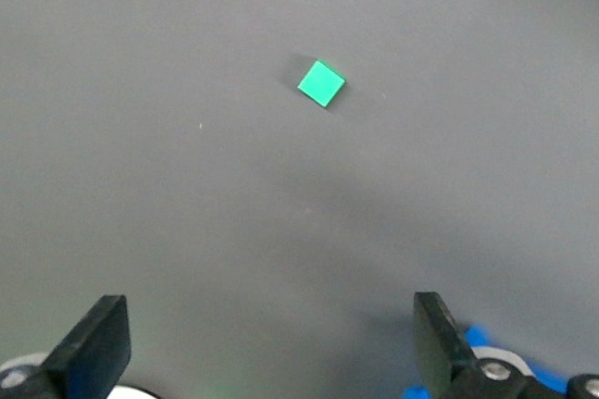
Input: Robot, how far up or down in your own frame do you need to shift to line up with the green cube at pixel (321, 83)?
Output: up 9.2 cm
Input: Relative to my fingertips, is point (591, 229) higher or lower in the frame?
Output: higher
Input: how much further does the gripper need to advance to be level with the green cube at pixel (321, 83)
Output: roughly 36.8 cm
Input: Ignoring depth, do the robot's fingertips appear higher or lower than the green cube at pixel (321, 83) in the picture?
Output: lower
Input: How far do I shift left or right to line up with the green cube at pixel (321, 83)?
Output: right 2.9 cm
